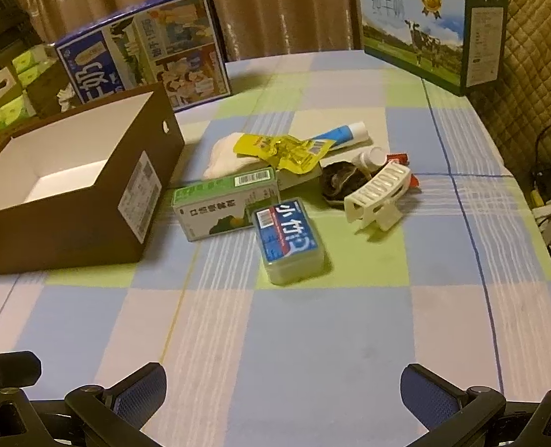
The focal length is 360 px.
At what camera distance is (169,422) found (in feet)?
0.877

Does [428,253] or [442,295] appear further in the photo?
[428,253]

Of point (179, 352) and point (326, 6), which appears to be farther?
point (326, 6)

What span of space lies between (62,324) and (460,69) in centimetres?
69.3

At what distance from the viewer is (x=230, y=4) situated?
1.479m

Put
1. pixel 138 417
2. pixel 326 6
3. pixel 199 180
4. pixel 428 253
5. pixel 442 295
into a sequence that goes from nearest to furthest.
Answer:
pixel 138 417 < pixel 442 295 < pixel 428 253 < pixel 199 180 < pixel 326 6

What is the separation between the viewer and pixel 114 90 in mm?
610

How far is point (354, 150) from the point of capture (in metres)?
0.492

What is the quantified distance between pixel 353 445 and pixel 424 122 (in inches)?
18.29

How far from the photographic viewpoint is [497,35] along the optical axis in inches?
19.72

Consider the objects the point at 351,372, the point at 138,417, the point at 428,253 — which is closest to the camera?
the point at 138,417

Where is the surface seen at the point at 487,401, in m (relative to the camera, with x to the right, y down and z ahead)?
(0.053, 0.042, 0.072)

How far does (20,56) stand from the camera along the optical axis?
1256 millimetres

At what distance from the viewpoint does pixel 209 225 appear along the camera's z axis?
41.1cm

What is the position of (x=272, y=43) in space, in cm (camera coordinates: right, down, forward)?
(-2.0, -87.5, 163.2)

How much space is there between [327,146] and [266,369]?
25.6cm

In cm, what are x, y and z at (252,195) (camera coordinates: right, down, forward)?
(-2.4, -3.0, 39.0)

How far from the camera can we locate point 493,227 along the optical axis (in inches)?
14.11

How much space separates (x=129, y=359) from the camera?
0.319 m

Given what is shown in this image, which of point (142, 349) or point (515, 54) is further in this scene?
point (515, 54)

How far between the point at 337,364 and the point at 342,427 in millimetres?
55

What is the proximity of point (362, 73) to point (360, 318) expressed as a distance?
1.741 ft

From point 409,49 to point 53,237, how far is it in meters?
0.665
